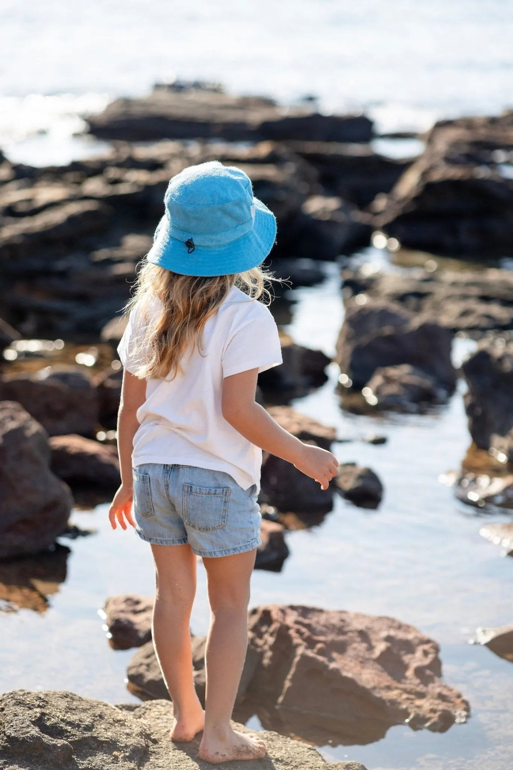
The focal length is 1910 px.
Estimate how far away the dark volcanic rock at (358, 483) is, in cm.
981.2
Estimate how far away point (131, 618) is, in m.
7.06
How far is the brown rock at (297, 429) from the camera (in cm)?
1063.3
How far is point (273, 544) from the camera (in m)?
8.48
